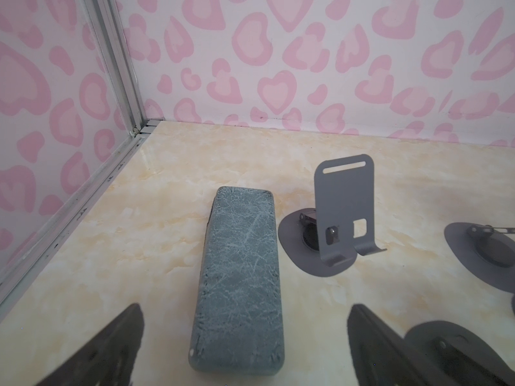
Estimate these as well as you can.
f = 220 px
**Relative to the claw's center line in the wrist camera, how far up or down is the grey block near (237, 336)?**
Down 6.4 cm.

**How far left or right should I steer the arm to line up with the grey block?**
Left 0.6 cm.

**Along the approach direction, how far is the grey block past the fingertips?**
2.9 cm.

